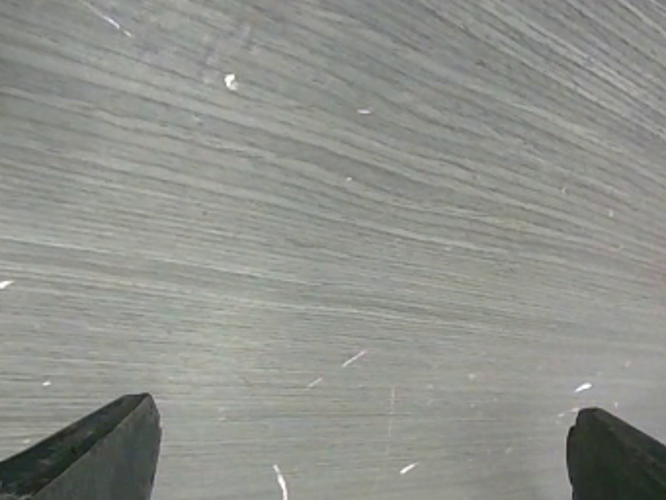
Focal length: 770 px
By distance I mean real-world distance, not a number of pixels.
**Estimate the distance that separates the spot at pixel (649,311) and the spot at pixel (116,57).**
29.2 cm

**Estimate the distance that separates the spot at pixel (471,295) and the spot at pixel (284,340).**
7.3 cm

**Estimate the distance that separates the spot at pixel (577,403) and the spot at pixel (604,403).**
3.1 cm

